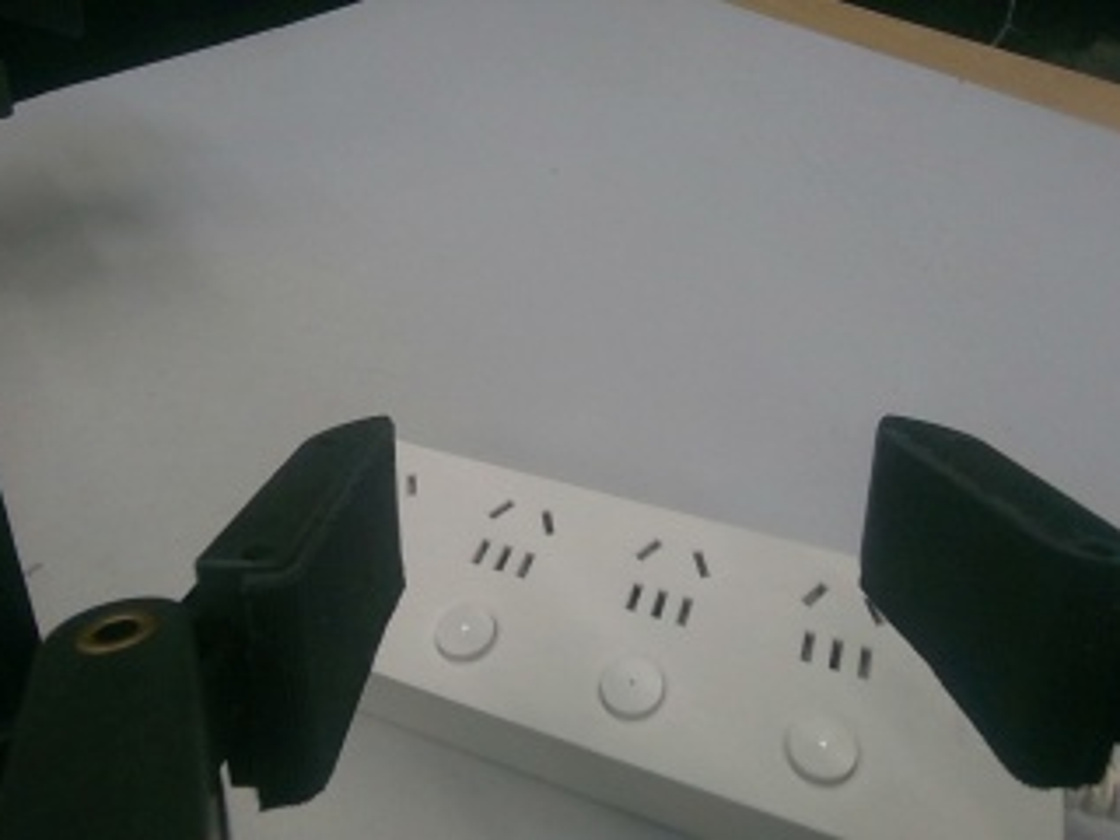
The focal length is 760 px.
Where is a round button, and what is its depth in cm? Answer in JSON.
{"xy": [635, 687], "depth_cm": 17.2}
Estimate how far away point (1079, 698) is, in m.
0.069
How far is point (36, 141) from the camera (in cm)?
46.8
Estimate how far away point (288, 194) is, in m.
0.400
